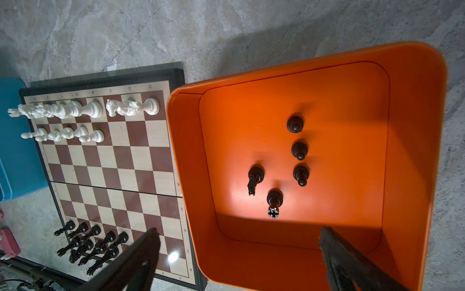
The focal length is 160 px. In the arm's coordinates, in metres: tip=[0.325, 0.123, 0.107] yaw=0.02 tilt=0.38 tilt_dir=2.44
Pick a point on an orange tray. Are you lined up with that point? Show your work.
Orange tray: pixel (427, 151)
Spot straight below the gripper: (260, 176)
Error right in the picture ≈ 0.106 m
Error up in the picture ≈ 0.044 m
Picture right, in the arm's axes = (cos(yaw), sin(yaw)) = (cos(0.02), sin(0.02)) = (1.000, 0.020)
Picture up, in the arm's axes = (-sin(yaw), cos(yaw)) = (-0.020, 1.000)
Move = error right × picture right + error up × picture up = 0.106 × (1.000, 0.020) + 0.044 × (-0.020, 1.000) = (0.105, 0.046) m
Target = tip + move = (0.325, 0.123) + (0.105, 0.046) = (0.430, 0.169) m
Length of the move = √(0.105² + 0.046²) = 0.115 m
Lined up (within 0.02 m)? 0.115 ≥ 0.02, so no
